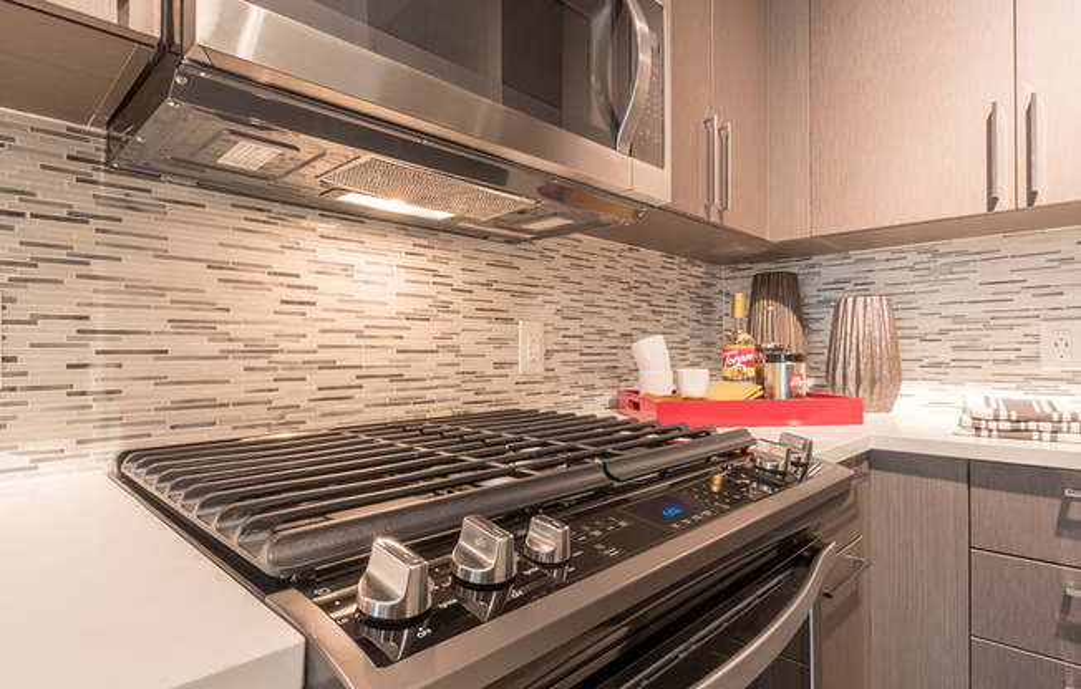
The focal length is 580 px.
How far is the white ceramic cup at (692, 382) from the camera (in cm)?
156.1
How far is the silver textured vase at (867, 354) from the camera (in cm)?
169.2
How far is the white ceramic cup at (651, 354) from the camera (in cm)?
156.1
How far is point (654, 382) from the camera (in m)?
1.55
